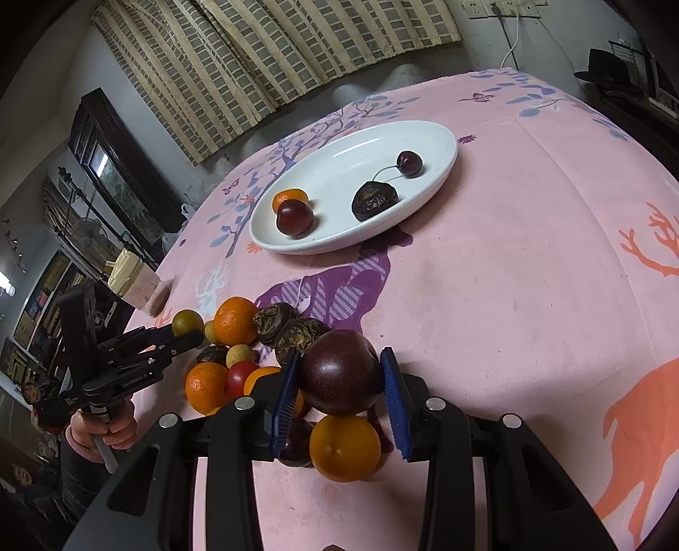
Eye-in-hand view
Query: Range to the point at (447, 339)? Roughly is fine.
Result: 14cm
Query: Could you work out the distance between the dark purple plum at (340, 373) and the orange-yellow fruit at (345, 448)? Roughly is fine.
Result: 4cm
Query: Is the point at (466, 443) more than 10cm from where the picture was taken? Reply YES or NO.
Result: NO
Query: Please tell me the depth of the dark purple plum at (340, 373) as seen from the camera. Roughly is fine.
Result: 10cm
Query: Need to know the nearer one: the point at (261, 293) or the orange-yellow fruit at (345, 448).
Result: the orange-yellow fruit at (345, 448)
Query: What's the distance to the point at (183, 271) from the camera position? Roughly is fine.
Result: 42cm
